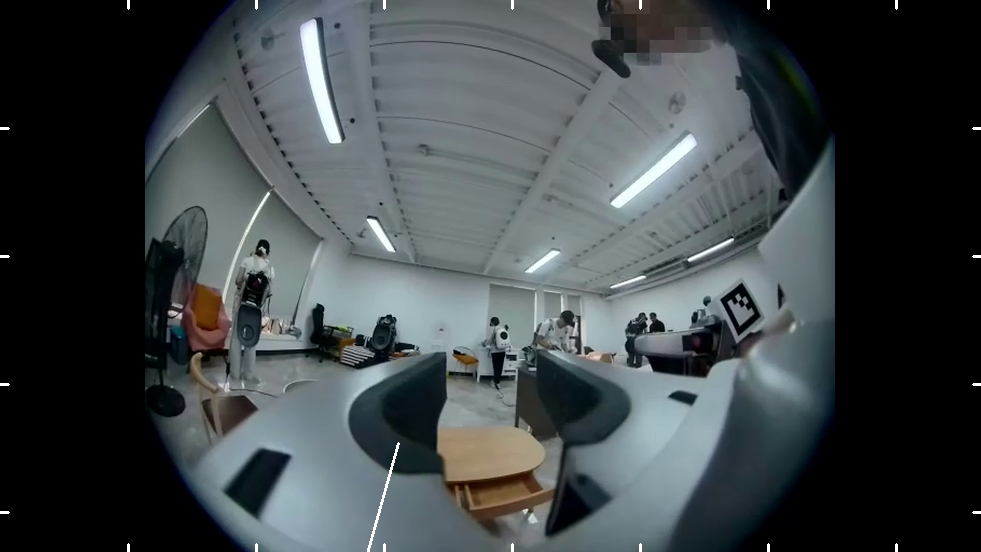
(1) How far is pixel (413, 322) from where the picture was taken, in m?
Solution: 3.59 m.
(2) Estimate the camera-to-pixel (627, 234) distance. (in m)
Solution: 2.21 m.
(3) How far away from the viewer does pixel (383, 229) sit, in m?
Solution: 2.30 m.
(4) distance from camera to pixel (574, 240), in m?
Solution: 2.84 m.
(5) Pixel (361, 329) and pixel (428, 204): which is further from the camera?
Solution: Pixel (361, 329).
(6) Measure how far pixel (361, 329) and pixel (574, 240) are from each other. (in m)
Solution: 5.04 m.
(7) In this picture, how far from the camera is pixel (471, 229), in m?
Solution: 2.78 m.
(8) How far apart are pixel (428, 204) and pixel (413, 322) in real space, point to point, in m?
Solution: 2.73 m.
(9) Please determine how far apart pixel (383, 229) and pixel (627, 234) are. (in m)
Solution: 4.01 m.
